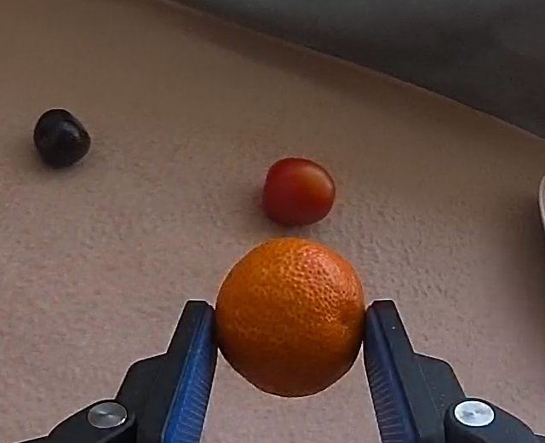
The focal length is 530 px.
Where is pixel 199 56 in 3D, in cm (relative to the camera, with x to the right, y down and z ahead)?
(-4.4, -9.7, 29.8)

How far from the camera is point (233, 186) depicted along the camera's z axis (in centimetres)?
24.5

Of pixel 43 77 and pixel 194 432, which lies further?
pixel 43 77

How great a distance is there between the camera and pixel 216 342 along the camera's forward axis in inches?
4.66

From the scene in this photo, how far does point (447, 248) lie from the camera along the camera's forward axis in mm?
279

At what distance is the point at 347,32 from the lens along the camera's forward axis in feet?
1.033

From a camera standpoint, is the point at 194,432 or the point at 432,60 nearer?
the point at 194,432

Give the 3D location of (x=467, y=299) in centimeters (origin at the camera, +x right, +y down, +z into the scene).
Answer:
(10.2, 4.2, 25.9)

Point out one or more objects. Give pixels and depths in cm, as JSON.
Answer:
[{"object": "small tangerine", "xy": [291, 316], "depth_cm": 10.9}]

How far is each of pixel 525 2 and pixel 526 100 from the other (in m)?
0.093

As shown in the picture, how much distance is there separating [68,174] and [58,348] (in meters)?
0.080

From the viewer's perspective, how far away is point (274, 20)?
1.018 ft

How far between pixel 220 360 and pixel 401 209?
0.145 metres

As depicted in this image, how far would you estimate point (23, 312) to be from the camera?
0.164m

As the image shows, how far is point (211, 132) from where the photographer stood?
26.1 centimetres

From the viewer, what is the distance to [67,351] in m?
0.163

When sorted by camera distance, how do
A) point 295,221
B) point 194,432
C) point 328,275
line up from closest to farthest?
point 194,432, point 328,275, point 295,221

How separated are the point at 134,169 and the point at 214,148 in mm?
46
